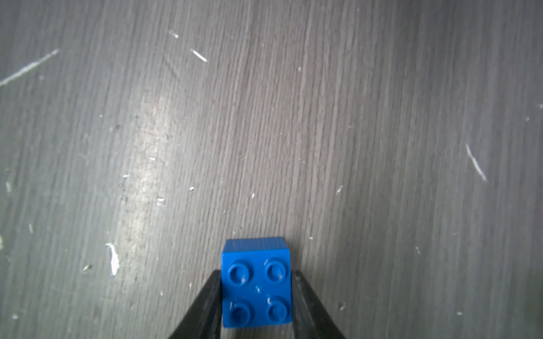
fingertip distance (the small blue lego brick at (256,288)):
1cm
